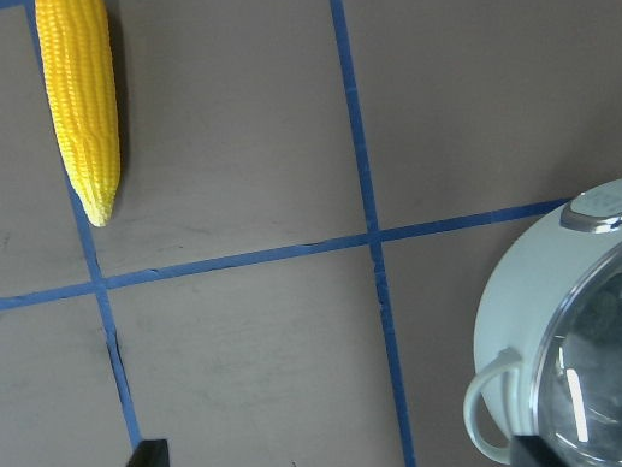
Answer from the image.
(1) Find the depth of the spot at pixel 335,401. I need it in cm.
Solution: 48.8
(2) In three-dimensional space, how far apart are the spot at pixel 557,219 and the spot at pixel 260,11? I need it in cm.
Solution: 27.5
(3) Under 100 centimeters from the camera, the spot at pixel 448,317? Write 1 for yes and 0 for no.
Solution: 1
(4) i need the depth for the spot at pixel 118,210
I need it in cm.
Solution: 46.6
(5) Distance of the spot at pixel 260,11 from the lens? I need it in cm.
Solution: 44.2
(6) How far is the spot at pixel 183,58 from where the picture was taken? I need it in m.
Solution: 0.449
